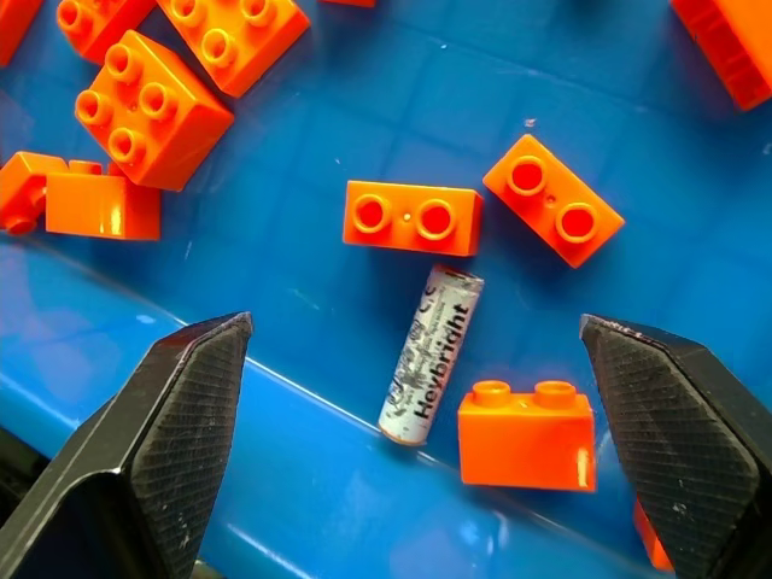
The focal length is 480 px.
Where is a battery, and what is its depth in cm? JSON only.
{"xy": [451, 294], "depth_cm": 12.8}
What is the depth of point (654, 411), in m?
0.077
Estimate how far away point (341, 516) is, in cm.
11.0
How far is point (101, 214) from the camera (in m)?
0.152
